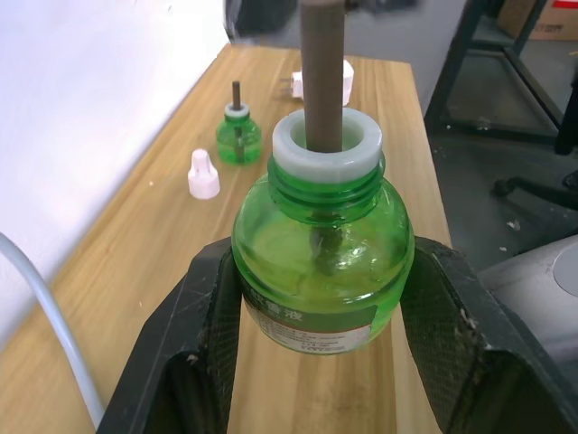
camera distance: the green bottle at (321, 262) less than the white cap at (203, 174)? Yes.
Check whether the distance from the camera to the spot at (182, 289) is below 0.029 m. No.
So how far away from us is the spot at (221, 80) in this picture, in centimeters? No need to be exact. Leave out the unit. 48
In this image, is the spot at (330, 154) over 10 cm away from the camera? No.
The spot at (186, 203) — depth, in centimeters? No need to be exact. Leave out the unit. 31
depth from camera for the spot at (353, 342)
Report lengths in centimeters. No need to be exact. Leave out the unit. 8
